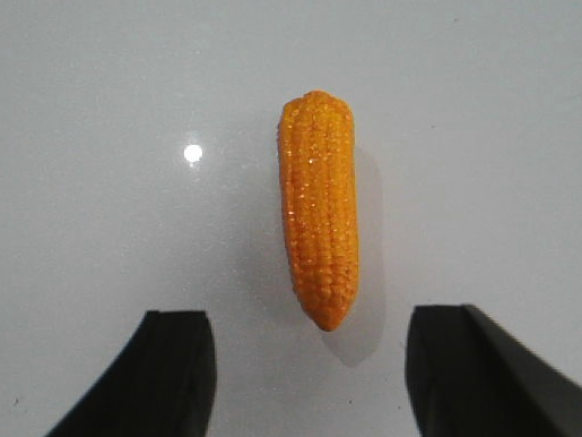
In three-dimensional space, how far apart are the point at (111, 11) and the point at (485, 178)? Roughly is fine. Answer: 30 centimeters.
Would you say the point at (300, 61) sits under 90 centimeters away from the camera? (Y/N) Answer: Y.
What is the depth value of the point at (111, 11)? Roughly is fine. Answer: 42 centimeters.
what is distance between the point at (253, 384) and the point at (435, 76)
Roughly is fine. Answer: 22 centimeters.
I'm trying to tell which is farther from the camera, the point at (435, 76) or the point at (402, 374). Answer: The point at (435, 76).
